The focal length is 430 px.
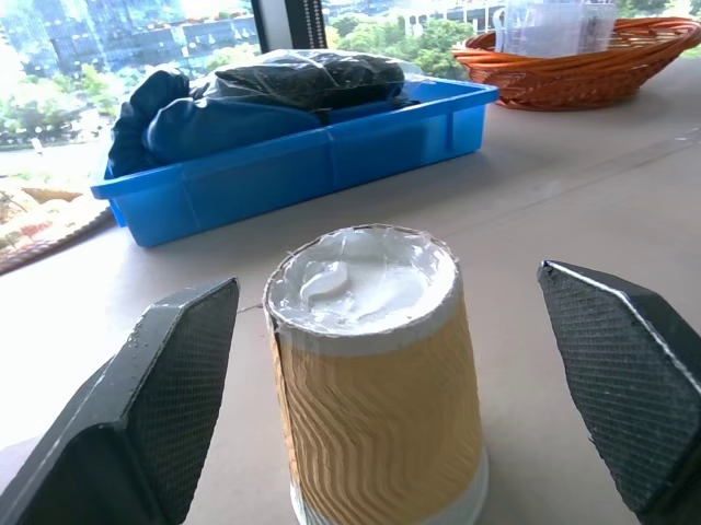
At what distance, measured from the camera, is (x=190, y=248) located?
0.316m

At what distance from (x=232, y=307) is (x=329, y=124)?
311 mm

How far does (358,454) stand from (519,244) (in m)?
0.194

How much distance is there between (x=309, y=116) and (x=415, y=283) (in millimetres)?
280

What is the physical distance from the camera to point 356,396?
4.03 inches

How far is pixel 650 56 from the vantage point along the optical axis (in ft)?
1.495

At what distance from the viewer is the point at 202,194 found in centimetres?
31.6

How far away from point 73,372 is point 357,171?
257 mm

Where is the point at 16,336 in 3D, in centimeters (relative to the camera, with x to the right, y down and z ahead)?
(-18.9, 4.0, 24.0)

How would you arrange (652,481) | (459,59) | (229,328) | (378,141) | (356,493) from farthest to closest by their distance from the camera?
1. (459,59)
2. (378,141)
3. (356,493)
4. (229,328)
5. (652,481)

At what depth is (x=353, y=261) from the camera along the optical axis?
0.126 meters

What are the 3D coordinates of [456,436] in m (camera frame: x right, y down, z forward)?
(0.029, 0.046, 0.116)

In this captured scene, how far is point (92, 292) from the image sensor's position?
10.79 inches

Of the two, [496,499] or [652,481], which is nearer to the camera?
[652,481]

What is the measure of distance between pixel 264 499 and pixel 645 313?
0.127m

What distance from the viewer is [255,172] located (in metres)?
0.327

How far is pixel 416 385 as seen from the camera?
0.104 m

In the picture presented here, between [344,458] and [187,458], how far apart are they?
5.0 cm

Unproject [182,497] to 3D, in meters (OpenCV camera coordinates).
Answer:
(-0.027, 0.038, 0.069)

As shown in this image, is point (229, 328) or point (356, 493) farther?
point (356, 493)

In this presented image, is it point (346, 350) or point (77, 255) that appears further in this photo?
point (77, 255)

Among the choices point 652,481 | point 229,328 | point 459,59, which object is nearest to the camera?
point 652,481

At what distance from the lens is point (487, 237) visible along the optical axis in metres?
0.276
